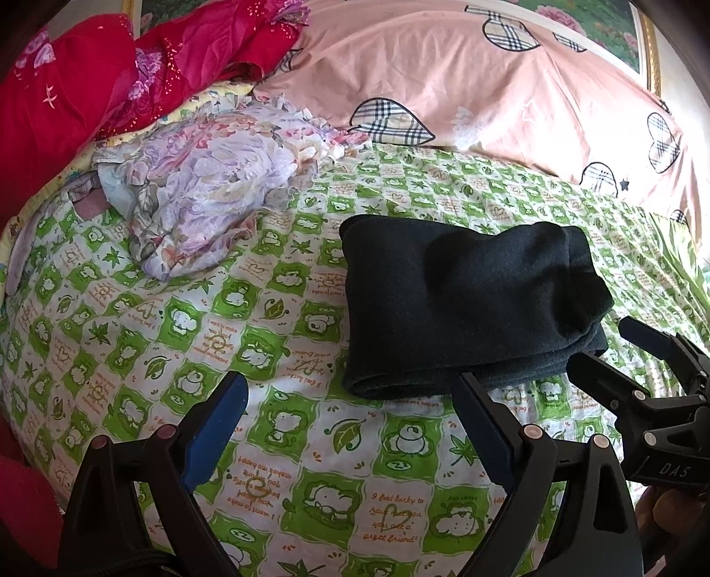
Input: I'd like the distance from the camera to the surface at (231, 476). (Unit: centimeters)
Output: It's about 12.8 cm away.
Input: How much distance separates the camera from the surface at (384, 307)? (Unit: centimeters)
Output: I'd estimate 16.7 cm.
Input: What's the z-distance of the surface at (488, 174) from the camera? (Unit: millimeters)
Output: Looks like 426 mm.
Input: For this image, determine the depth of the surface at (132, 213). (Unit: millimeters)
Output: The depth is 263 mm.
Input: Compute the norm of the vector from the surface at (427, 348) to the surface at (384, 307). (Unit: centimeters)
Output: My estimate is 3.7 cm.
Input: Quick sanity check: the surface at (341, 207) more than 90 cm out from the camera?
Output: nope
